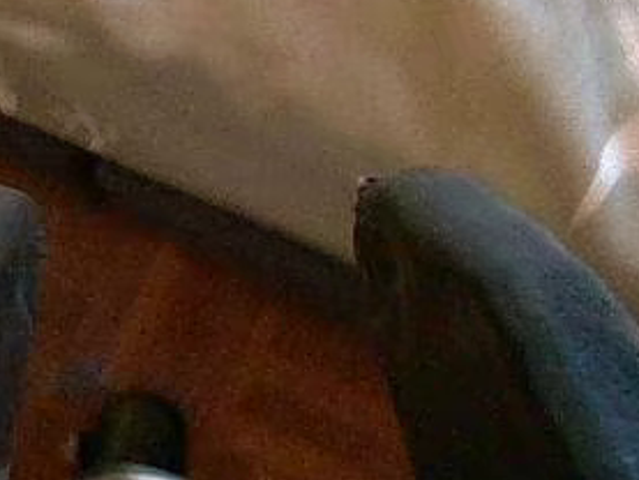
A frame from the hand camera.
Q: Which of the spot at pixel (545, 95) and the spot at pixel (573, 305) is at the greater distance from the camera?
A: The spot at pixel (545, 95)
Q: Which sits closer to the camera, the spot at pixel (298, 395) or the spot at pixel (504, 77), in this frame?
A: The spot at pixel (504, 77)
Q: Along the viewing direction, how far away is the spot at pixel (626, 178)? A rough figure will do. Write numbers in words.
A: Two hundred ninety millimetres
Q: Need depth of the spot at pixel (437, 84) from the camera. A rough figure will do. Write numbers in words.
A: Two hundred eighty-three millimetres
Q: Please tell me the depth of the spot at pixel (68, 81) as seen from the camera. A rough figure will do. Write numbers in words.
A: Three hundred fifteen millimetres
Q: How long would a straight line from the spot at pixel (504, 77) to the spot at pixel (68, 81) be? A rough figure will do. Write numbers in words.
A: One hundred forty-seven millimetres
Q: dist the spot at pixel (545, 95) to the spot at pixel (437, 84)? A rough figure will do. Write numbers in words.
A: Thirty-one millimetres
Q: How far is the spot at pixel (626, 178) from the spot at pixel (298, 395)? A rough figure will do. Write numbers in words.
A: Four hundred fifty millimetres
